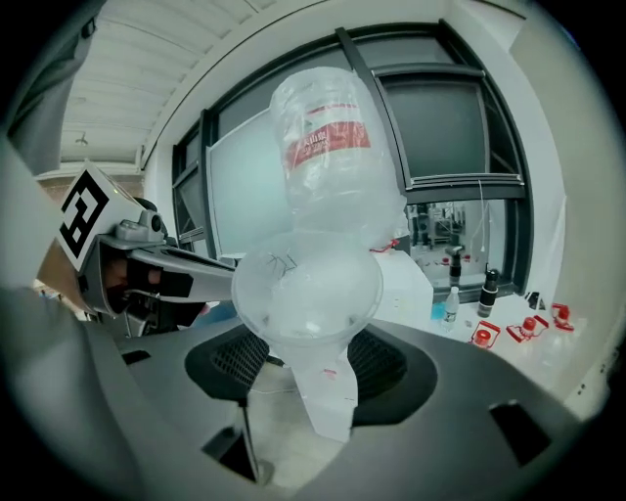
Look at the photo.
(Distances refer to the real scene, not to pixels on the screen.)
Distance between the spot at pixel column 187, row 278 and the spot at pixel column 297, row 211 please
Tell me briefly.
It's about 9.7 inches.
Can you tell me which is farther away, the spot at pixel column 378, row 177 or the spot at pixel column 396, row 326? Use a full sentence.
The spot at pixel column 378, row 177 is the more distant one.
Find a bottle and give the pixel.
column 328, row 146
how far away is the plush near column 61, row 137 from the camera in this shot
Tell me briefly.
No plush in view, so I can't say.
